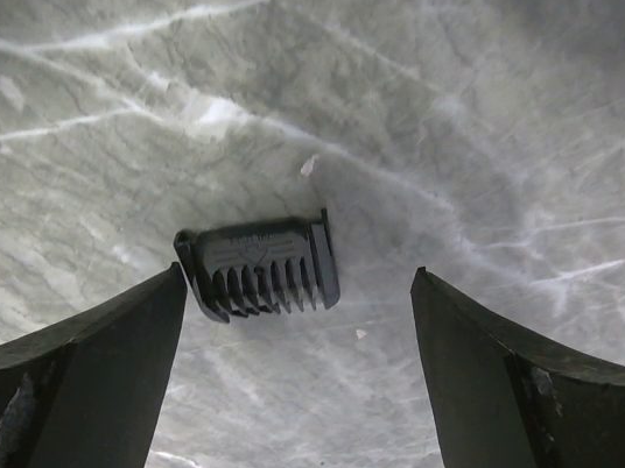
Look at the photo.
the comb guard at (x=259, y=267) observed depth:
15.3 cm
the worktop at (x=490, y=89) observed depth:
12.8 cm
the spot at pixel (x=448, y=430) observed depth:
11.0 cm
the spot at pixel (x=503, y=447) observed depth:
7.8 cm
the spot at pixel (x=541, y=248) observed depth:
16.2 cm
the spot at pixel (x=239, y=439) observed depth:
22.3 cm
